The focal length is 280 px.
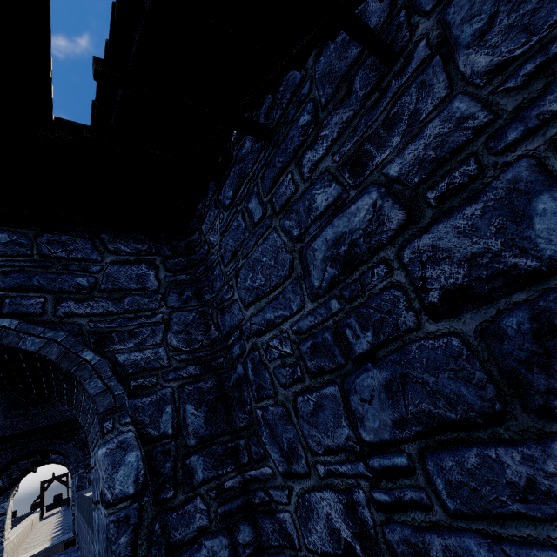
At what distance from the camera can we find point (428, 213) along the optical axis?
1.87 m

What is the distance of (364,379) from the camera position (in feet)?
7.50

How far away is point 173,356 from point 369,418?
114 inches

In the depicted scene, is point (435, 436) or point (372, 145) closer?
point (435, 436)

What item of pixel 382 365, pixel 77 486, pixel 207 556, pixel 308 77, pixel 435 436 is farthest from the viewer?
pixel 77 486

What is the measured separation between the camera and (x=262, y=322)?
135 inches

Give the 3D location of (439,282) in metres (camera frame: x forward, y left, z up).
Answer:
(1.82, -1.05, -0.03)

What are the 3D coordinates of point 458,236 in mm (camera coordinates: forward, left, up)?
(1732, -1118, 263)

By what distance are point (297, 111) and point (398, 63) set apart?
1110mm

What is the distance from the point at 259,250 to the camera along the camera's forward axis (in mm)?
3465

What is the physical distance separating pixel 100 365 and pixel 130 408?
0.66 meters

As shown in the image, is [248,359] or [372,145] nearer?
[372,145]

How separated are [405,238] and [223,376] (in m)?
3.22

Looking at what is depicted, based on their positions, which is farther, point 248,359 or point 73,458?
point 73,458

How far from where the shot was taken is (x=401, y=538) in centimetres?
205

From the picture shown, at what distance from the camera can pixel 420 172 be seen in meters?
1.91

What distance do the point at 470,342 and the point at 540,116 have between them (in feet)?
4.14

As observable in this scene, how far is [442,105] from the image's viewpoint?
1795 millimetres

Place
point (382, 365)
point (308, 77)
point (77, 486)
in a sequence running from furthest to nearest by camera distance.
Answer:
point (77, 486)
point (308, 77)
point (382, 365)

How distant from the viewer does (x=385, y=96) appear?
6.92 ft

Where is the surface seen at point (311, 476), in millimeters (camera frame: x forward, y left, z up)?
(2793, -327, -1986)

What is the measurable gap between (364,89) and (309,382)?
8.72 ft

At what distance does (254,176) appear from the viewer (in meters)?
3.54
